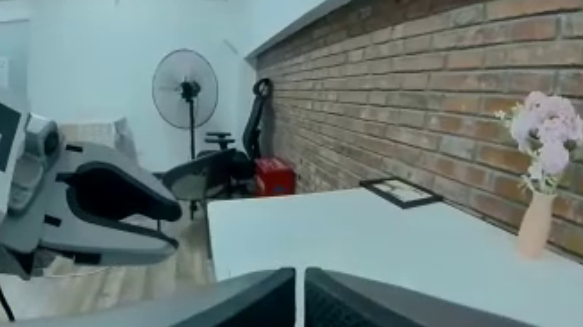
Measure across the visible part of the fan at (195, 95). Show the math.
Physical size: about 68.3 cm
Edge pixels: (163, 119), (215, 81)
Size in the image = sqrt((215 - 163)^2 + (119 - 81)^2) = 64 px
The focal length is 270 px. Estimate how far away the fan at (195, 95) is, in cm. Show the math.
Depth = focal length * physical size / size in the image = 270 * 68.3 / 64 = 288.1 cm
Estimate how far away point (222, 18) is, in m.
2.925
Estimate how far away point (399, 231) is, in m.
0.552
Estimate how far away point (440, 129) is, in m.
0.735
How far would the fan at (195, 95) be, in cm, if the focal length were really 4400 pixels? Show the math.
Depth = focal length * physical size / size in the image = 4400 * 68.3 / 64 = 4695.6 cm
